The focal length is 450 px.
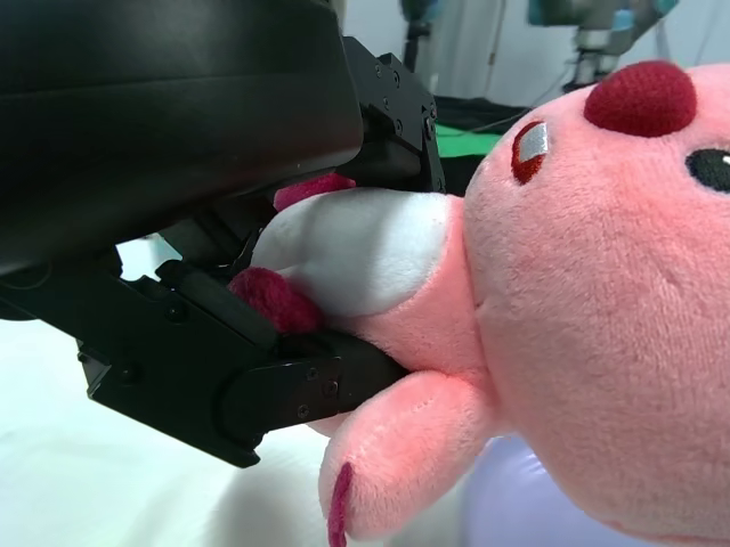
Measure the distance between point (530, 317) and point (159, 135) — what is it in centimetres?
7.4

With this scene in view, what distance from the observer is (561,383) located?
0.090 m

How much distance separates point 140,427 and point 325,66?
0.894ft

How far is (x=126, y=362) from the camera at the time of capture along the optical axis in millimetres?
78

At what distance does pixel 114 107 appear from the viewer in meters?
0.055

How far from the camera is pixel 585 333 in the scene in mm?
84

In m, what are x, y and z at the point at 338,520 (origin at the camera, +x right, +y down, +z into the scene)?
(-0.007, 0.050, 0.091)

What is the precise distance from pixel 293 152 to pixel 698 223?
0.227 ft

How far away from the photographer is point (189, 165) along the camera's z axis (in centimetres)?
6.3

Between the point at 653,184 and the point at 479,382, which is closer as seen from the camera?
the point at 653,184

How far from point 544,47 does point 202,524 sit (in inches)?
76.71

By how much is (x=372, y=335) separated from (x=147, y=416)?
0.176ft

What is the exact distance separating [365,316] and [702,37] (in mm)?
2111

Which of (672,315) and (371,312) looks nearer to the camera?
(672,315)

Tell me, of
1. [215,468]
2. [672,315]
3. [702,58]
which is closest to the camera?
[672,315]

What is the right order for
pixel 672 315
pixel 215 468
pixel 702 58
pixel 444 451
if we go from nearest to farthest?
pixel 672 315, pixel 444 451, pixel 215 468, pixel 702 58

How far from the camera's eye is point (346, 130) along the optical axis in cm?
8.8

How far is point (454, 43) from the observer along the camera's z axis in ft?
5.811

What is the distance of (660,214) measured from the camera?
7.8cm

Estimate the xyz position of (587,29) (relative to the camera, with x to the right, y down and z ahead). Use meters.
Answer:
(0.500, -0.566, 1.033)

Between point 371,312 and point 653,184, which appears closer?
point 653,184

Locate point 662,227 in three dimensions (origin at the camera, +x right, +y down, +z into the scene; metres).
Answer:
(0.050, -0.008, 0.077)

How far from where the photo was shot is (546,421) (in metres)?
0.096
